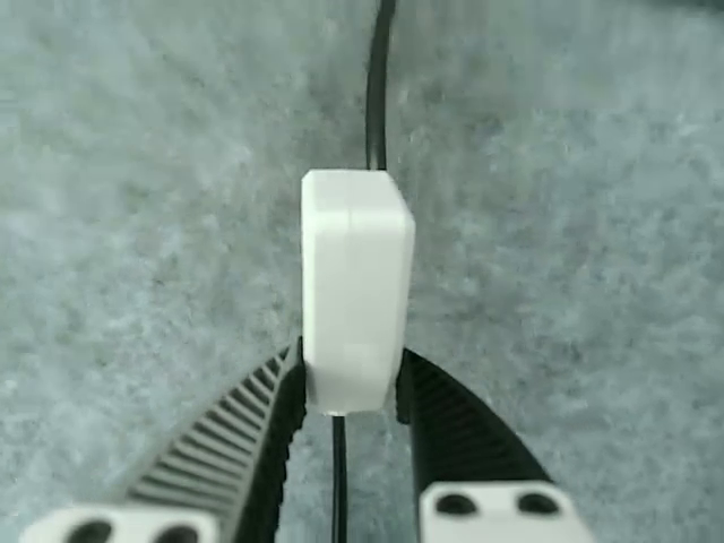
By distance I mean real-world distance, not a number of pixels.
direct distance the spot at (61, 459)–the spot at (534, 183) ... 17 cm
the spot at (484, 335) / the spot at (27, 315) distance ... 14 cm
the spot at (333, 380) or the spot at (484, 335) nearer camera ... the spot at (333, 380)
